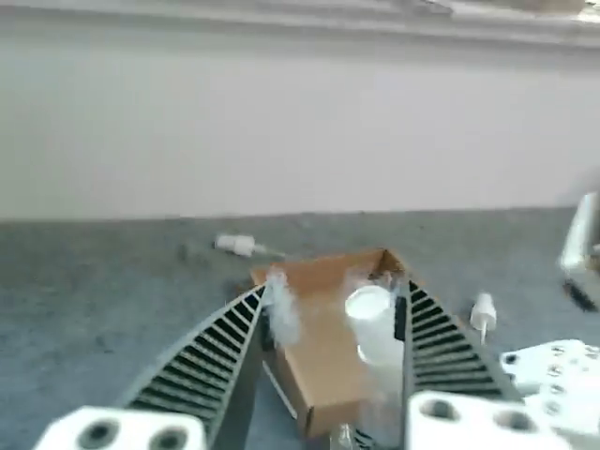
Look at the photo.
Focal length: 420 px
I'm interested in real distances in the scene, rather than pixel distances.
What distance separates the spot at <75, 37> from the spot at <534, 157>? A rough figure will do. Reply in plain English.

Roughly 26 in in a straight line.

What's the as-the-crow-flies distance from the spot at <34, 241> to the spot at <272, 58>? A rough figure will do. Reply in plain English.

Approximately 15 in.

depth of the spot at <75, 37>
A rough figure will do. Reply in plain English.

About 18 in from the camera.

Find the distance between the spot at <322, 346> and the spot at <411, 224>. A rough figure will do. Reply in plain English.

11 in

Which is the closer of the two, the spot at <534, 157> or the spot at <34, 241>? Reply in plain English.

The spot at <34, 241>.

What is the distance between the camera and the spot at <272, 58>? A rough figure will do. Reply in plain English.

Looks like 20 in.

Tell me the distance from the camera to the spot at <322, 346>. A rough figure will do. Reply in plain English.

16 in.

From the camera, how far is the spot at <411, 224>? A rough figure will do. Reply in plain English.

25 in from the camera.

